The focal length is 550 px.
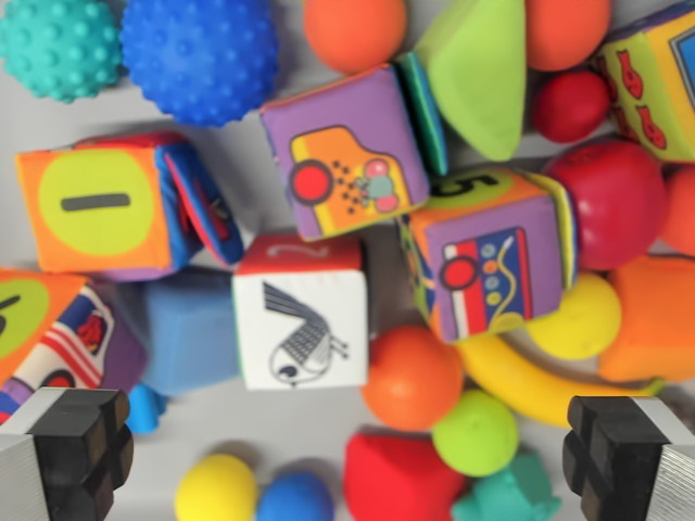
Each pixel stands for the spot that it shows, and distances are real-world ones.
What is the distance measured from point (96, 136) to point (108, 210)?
0.279 feet

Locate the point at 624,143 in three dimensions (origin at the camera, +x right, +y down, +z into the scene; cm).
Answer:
(16.5, -7.3, 33.9)

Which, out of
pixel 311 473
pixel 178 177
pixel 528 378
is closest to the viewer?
pixel 178 177

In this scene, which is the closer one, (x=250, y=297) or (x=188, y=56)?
(x=188, y=56)

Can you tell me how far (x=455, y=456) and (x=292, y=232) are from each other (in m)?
0.195

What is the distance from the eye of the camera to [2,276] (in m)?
0.324

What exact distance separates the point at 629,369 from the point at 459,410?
0.127m

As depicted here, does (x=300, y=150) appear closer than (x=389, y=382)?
Yes

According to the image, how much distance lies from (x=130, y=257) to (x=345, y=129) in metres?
0.144

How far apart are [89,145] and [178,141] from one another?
0.053 metres

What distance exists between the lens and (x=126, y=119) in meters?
0.368

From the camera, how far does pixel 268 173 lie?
37.7 cm

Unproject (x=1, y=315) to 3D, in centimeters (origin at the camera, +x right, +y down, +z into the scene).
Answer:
(-19.1, 2.9, 29.9)

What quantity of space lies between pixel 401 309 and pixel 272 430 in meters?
0.147

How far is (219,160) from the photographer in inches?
14.68

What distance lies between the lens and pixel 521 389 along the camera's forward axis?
1.278 ft

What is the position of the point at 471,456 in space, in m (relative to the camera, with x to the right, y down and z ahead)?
(0.080, 0.135, 0.383)

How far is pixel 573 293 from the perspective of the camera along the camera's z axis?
1.177 feet

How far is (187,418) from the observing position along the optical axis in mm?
438

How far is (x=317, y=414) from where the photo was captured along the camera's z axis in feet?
1.440

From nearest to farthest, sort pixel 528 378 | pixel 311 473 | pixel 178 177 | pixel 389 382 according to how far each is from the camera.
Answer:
pixel 178 177
pixel 389 382
pixel 528 378
pixel 311 473

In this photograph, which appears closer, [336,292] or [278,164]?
[278,164]

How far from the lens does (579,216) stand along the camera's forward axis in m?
0.328
